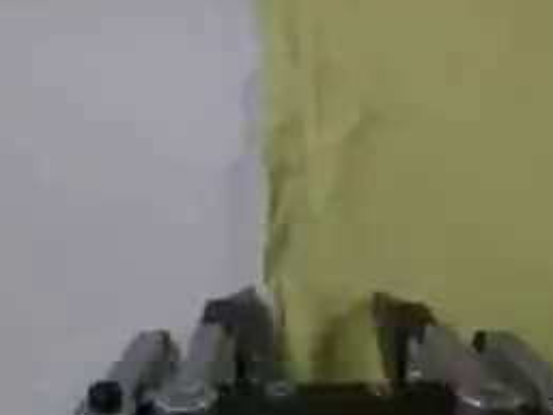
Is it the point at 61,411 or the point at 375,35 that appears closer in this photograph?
the point at 61,411

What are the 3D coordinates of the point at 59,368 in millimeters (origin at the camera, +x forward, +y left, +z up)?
(207, 62, -46)

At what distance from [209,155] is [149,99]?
0.157ft

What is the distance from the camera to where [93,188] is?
10.47 inches

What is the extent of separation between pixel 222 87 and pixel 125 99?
4.4 centimetres

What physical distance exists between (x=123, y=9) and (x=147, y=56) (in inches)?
2.06

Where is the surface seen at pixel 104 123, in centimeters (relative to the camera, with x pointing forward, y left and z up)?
(29.6, 7.2, 3.5)

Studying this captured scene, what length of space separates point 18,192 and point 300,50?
0.498ft

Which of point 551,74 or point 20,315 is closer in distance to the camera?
point 20,315

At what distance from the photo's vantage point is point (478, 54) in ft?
1.152

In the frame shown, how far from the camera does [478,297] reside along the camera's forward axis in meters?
0.233

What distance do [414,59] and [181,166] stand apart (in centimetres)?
13.7

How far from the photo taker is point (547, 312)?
0.753 feet

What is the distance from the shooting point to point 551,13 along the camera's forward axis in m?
0.387

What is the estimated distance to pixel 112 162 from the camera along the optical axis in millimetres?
277

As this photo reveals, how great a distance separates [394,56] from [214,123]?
0.104 meters

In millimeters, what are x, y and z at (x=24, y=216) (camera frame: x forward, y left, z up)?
(253, 89, -3)

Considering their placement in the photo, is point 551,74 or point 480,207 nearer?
point 480,207

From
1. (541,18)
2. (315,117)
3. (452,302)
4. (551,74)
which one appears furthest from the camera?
(541,18)

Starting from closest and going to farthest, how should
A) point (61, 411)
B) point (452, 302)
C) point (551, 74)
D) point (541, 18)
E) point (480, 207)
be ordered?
1. point (61, 411)
2. point (452, 302)
3. point (480, 207)
4. point (551, 74)
5. point (541, 18)

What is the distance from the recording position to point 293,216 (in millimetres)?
256

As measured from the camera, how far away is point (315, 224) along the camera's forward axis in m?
0.254

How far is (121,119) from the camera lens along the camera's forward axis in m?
0.298
